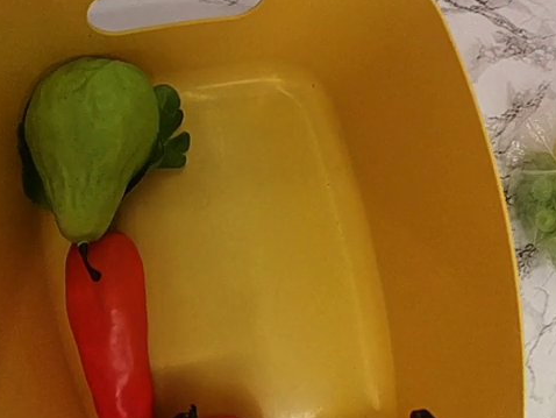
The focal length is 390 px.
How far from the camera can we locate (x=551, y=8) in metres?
0.33

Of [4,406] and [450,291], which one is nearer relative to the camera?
[4,406]

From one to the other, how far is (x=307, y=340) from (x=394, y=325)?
0.05m

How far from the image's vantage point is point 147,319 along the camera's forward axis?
19.5cm

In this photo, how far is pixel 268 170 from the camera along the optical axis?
0.766 feet

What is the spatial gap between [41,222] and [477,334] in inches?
9.05

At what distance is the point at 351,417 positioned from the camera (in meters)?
0.23

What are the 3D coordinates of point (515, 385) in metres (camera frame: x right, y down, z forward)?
(0.103, 0.076, 0.136)

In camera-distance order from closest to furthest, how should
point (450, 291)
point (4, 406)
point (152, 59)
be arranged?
1. point (4, 406)
2. point (450, 291)
3. point (152, 59)

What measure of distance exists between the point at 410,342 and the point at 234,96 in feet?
0.59

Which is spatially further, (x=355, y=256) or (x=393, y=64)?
(x=355, y=256)

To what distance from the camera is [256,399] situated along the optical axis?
0.22 m

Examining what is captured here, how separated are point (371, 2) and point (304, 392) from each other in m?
0.22

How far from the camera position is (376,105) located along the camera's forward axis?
0.20 meters

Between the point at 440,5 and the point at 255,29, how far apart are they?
19.4 centimetres

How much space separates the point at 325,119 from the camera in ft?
0.79

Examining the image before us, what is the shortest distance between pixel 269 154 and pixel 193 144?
4.5 centimetres

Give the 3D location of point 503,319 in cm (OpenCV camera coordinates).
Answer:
(9.5, 4.6, 14.2)

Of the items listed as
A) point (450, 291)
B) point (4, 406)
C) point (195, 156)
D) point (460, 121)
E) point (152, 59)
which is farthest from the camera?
point (195, 156)

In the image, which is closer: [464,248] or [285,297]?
[464,248]

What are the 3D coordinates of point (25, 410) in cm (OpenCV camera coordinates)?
(-10.5, 8.0, 12.4)

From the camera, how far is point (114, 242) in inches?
6.98

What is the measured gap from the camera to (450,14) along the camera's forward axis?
289mm
